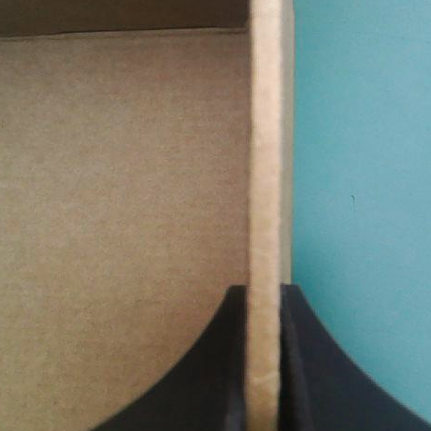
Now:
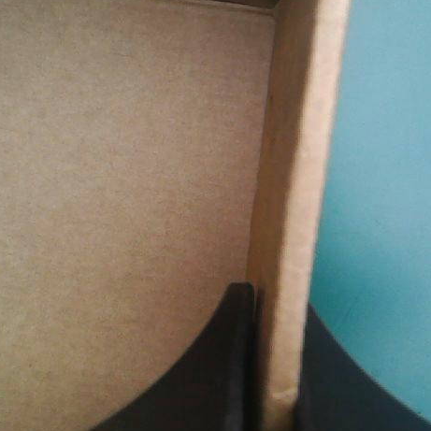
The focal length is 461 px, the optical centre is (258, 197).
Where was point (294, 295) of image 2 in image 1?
moved
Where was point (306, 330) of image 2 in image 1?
on the gripper
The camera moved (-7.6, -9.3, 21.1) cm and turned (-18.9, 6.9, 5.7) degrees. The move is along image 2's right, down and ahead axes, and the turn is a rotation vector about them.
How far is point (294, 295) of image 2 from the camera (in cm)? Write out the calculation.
In image 1: it moved, so can't triangulate
Estimated depth ≈ 7.2 cm
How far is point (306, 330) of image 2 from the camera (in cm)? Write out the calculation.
In image 1: it moves with the camera, so can't triangulate
Estimated depth ≈ 9.2 cm
